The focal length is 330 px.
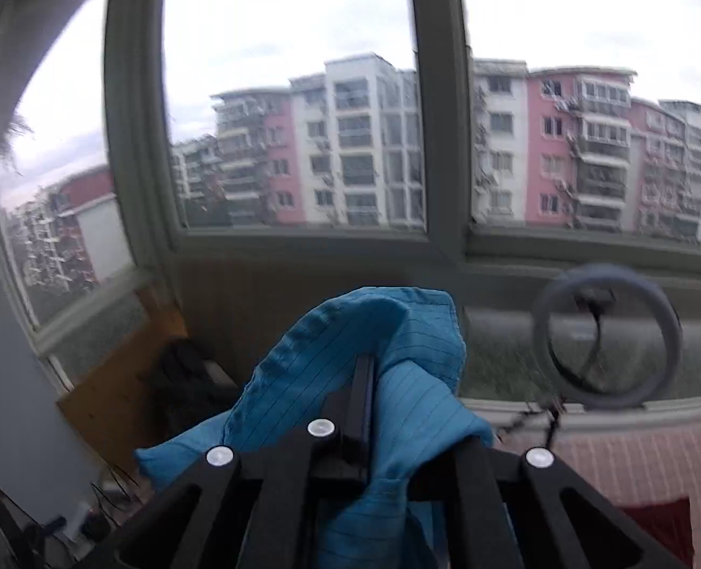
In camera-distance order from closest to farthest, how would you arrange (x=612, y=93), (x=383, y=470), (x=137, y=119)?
1. (x=383, y=470)
2. (x=612, y=93)
3. (x=137, y=119)

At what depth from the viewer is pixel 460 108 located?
0.42 metres

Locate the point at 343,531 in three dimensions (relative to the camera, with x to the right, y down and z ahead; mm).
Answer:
(-3, 58, 62)

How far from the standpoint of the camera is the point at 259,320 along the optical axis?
0.69 metres

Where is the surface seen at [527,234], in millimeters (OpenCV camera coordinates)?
(302, -85, 503)

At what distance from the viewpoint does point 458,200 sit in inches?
19.25

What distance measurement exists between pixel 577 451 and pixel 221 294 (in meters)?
0.89

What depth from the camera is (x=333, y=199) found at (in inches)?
23.56

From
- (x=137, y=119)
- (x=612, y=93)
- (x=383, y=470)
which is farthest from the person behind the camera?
(x=137, y=119)

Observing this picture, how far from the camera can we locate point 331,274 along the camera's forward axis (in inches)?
23.46

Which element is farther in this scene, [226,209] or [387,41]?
[226,209]

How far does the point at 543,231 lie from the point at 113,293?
936 millimetres

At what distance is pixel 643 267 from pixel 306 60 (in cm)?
72.2

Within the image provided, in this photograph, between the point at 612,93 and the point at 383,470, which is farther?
the point at 612,93

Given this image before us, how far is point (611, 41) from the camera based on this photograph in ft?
0.96

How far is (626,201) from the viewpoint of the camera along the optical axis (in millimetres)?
417

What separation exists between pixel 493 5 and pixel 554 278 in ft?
1.54

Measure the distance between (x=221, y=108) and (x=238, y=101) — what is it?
0.153ft

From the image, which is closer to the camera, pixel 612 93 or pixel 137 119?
pixel 612 93

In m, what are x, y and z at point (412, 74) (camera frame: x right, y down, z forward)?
(0.092, -0.335, 0.442)

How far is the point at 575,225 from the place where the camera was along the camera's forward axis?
0.48 m

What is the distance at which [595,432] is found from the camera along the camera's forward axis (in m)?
0.57

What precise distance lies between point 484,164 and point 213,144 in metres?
0.56
